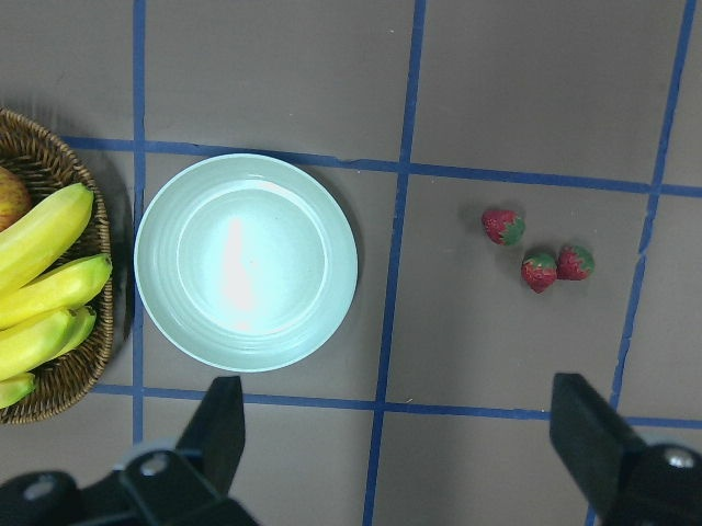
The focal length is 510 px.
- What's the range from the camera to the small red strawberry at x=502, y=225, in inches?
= 18.0
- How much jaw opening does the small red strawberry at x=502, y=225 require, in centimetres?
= 3.5
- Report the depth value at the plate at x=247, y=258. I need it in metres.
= 0.473
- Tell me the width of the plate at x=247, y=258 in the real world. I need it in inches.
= 7.7
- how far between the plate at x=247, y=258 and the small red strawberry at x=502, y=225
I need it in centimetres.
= 23.3
